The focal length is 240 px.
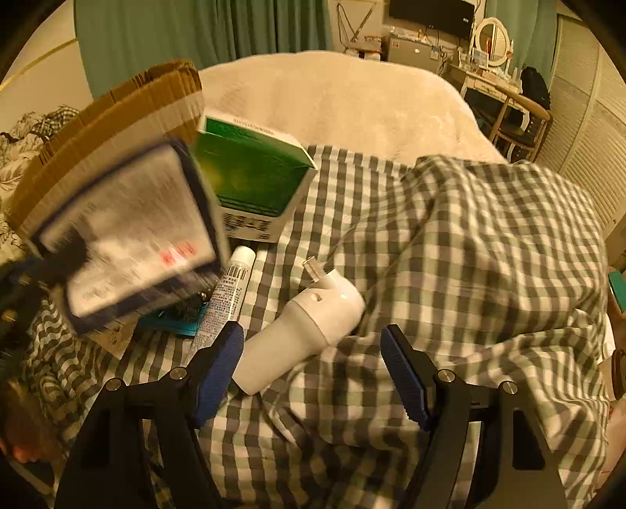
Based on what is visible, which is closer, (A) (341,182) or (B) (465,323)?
(B) (465,323)

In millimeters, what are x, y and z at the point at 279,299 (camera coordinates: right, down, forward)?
(-27, 30, 192)

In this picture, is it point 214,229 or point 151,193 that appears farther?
point 214,229

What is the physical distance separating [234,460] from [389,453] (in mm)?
102

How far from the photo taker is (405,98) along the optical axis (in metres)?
0.37

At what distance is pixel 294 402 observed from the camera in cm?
12.9

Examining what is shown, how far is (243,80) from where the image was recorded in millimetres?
359

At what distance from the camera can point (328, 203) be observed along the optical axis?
23.4 centimetres

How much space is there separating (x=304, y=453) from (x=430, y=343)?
0.350ft

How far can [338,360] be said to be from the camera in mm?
140

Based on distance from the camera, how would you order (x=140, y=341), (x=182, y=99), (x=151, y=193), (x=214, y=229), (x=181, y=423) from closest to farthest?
1. (x=181, y=423)
2. (x=151, y=193)
3. (x=214, y=229)
4. (x=140, y=341)
5. (x=182, y=99)

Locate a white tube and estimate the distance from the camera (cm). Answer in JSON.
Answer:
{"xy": [228, 293], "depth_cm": 17.2}

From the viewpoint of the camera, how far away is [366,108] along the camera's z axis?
0.34 m

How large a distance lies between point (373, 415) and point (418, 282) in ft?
0.28

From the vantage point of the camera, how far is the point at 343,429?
0.387ft

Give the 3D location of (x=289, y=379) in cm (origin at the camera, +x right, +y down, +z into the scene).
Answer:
(-1.5, 7.6, 14.5)

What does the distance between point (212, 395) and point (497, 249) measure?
0.603 ft

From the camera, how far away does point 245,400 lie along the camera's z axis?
5.65 inches
